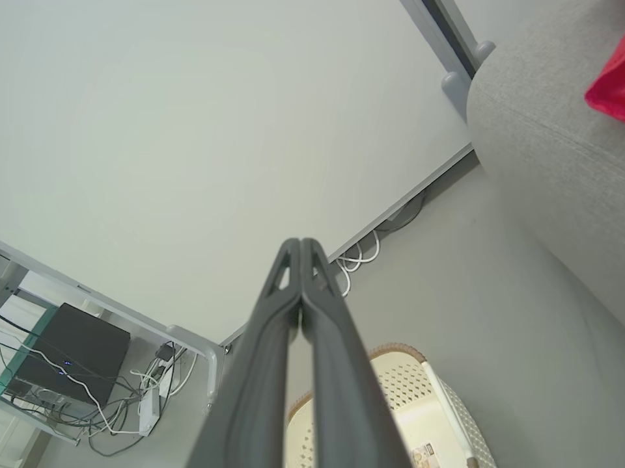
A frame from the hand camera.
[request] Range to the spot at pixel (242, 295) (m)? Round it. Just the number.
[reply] 0.88
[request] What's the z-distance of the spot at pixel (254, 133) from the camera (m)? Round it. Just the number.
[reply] 0.63
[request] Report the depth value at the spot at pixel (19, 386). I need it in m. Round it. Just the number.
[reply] 1.36
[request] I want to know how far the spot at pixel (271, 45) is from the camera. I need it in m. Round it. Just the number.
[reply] 0.55
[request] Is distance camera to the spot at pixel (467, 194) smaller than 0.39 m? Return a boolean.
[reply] False
